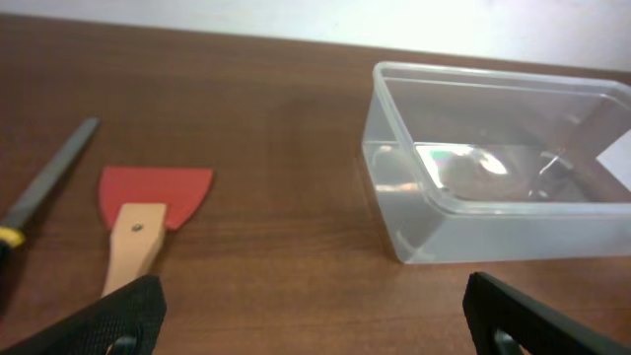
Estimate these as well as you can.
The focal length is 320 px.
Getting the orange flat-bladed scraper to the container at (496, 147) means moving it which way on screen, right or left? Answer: right
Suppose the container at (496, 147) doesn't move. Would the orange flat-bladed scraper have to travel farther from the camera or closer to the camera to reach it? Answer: farther
